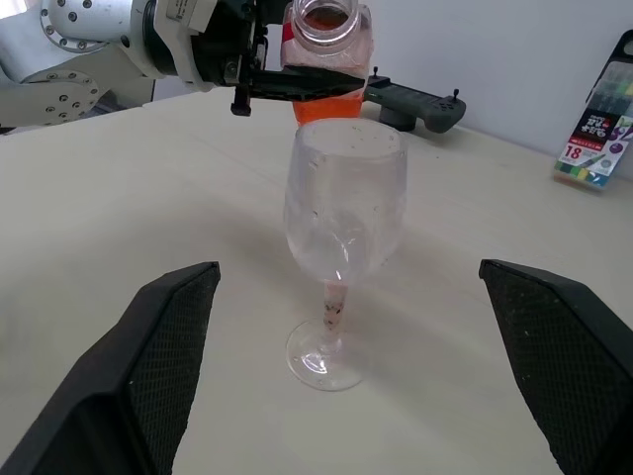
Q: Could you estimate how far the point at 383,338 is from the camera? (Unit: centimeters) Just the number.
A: 30.9
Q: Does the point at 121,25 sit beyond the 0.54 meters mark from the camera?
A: no
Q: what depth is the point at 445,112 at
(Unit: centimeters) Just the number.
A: 59.0
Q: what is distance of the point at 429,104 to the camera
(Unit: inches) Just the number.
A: 24.3
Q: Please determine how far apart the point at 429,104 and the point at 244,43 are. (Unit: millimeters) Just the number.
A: 446
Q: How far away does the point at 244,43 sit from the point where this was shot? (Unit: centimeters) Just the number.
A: 24.5
